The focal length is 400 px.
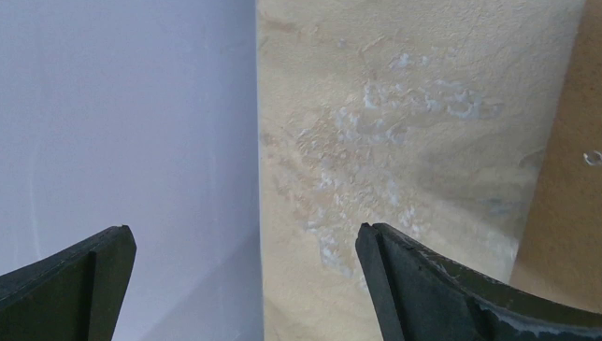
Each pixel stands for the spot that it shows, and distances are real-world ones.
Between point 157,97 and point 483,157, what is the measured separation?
17.7 cm

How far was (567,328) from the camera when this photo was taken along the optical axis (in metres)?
0.052

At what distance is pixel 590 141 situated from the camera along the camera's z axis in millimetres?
121

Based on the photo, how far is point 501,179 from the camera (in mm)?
143

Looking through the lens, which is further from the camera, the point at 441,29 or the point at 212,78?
the point at 212,78

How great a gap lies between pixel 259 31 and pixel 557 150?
0.474 ft

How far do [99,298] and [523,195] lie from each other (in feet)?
0.449

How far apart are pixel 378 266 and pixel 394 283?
16 mm

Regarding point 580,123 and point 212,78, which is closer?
point 580,123

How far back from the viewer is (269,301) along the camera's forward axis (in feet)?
0.894

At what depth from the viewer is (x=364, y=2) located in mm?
160

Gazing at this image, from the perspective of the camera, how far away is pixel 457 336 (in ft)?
0.262

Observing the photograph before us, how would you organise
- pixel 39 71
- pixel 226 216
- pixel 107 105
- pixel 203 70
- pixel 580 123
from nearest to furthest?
1. pixel 580 123
2. pixel 39 71
3. pixel 107 105
4. pixel 203 70
5. pixel 226 216

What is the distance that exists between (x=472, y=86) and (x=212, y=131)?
0.568ft

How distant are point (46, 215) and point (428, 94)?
0.658ft

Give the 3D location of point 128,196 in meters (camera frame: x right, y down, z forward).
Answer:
(-0.106, 0.016, 0.238)

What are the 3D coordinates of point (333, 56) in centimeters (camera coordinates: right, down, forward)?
(1.4, -5.1, 17.8)

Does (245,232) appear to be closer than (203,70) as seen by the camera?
No

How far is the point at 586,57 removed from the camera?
0.381 feet

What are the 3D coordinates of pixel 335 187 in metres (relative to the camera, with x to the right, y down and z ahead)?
(0.016, 0.008, 0.200)

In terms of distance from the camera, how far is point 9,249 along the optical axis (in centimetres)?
19.8

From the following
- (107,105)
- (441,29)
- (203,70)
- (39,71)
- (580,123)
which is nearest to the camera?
(580,123)

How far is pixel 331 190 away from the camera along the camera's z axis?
0.203 m
